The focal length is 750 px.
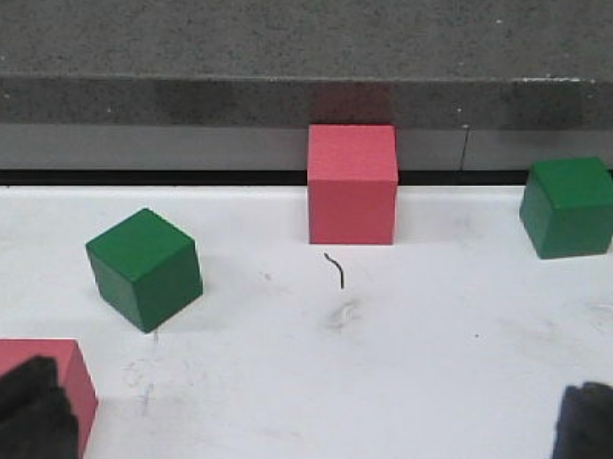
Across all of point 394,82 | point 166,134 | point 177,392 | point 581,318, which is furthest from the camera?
point 166,134

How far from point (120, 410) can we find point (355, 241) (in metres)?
0.194

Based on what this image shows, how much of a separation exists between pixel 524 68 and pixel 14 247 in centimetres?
37.3

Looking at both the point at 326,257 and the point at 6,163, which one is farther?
the point at 6,163

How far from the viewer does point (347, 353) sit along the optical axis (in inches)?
18.14

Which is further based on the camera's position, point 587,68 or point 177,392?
point 587,68

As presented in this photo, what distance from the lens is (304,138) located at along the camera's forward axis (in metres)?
0.560

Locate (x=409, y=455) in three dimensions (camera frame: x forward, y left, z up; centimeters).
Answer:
(40.9, -5.6, -12.4)

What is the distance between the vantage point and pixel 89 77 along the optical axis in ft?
1.693

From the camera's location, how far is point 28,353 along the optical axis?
389mm

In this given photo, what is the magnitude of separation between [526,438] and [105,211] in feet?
1.090

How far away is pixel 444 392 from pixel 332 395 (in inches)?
2.60

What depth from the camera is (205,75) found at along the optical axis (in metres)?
0.514

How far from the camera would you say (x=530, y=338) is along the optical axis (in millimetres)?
467

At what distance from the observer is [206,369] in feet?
1.489

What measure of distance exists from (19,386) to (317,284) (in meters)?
0.411

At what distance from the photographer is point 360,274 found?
0.510 meters

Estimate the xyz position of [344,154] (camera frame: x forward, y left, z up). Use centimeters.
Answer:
(50.5, -2.6, 5.0)

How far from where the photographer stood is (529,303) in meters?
0.488

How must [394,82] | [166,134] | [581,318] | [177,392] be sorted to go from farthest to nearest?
[166,134], [394,82], [581,318], [177,392]

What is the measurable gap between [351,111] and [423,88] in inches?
2.05

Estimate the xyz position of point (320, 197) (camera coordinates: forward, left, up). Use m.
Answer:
(0.496, -0.009, 0.021)

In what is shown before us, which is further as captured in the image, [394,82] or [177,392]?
[394,82]
